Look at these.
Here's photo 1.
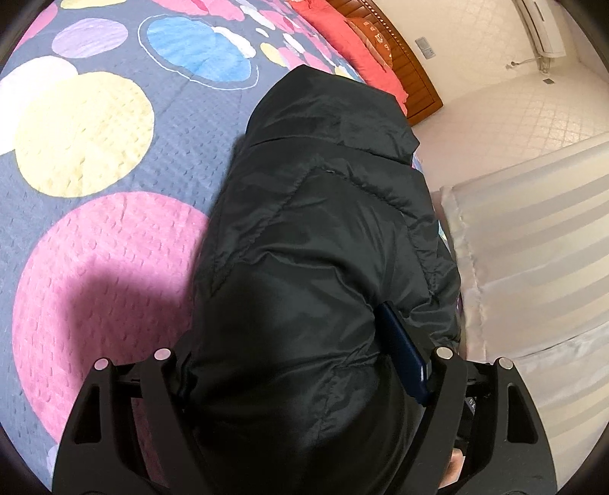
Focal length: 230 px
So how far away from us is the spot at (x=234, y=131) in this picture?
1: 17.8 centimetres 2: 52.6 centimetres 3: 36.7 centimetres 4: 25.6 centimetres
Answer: 1
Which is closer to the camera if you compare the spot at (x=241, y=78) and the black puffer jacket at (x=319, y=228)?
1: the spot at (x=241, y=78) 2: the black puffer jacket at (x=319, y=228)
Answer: 2
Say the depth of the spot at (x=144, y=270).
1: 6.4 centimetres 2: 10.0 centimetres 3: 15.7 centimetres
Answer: 2
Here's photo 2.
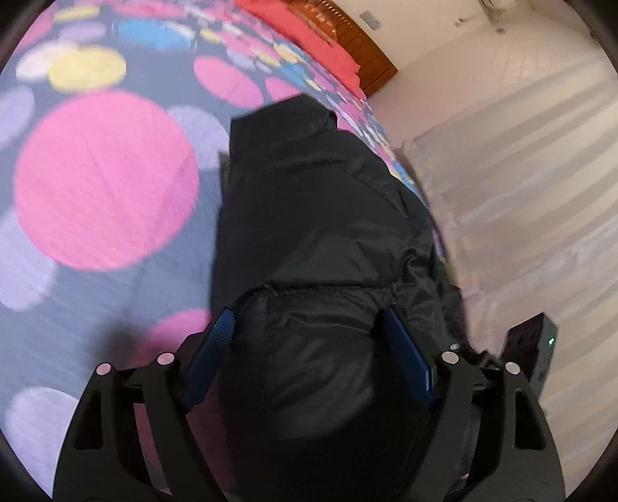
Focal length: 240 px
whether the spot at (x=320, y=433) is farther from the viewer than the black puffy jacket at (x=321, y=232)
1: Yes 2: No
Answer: 2
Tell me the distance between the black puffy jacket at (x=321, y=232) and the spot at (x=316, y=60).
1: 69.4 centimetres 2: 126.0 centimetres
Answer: 2
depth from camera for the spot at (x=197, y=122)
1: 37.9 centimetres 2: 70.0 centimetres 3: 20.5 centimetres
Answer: 3
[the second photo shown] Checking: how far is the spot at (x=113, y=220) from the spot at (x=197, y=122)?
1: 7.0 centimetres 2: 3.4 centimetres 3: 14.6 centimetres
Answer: 3
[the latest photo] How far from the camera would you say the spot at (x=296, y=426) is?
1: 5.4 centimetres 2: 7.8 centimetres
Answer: 2
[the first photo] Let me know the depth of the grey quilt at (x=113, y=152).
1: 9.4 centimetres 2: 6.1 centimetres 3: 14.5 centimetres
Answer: 1
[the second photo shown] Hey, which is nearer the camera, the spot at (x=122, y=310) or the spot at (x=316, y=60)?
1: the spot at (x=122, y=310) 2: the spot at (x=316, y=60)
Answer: 1
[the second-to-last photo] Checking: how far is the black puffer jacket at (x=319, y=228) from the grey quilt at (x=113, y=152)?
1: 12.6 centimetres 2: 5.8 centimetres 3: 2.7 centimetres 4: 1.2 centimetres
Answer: 1
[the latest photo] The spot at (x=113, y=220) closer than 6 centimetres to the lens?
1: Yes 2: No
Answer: 2
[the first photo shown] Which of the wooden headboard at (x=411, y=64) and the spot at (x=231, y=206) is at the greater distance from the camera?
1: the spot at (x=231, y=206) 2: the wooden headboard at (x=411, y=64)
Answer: 2
